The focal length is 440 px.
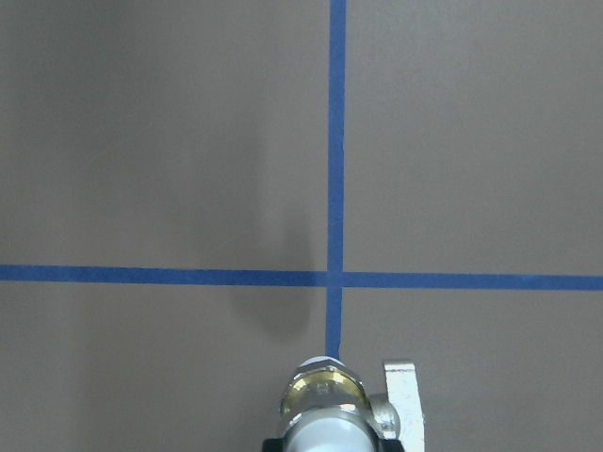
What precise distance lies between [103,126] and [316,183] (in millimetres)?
135

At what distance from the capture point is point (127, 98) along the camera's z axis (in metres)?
0.267

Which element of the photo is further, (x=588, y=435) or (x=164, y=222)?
(x=588, y=435)

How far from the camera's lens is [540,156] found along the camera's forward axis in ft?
0.919

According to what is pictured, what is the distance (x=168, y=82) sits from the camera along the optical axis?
26.8 centimetres

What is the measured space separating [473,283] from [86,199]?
0.823 feet

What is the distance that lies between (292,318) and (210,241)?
72 mm

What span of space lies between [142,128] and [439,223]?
0.195m

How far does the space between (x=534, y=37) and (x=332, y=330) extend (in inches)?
8.92

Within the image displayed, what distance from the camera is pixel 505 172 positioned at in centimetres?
28.0

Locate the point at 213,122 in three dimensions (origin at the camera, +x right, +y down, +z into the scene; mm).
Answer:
(-55, -65, 270)

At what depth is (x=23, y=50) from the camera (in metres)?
0.263

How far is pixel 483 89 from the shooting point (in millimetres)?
276

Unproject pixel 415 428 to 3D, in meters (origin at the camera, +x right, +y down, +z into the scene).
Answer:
(0.057, 0.100, 0.217)

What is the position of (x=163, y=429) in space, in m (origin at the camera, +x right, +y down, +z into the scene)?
(-0.089, 0.130, 0.281)

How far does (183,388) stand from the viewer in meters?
0.280

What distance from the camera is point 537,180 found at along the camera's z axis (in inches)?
11.06

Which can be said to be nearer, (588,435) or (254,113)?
(254,113)

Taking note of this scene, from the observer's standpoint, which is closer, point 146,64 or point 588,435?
point 146,64

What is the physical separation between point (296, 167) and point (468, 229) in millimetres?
118

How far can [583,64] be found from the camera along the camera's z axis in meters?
0.277
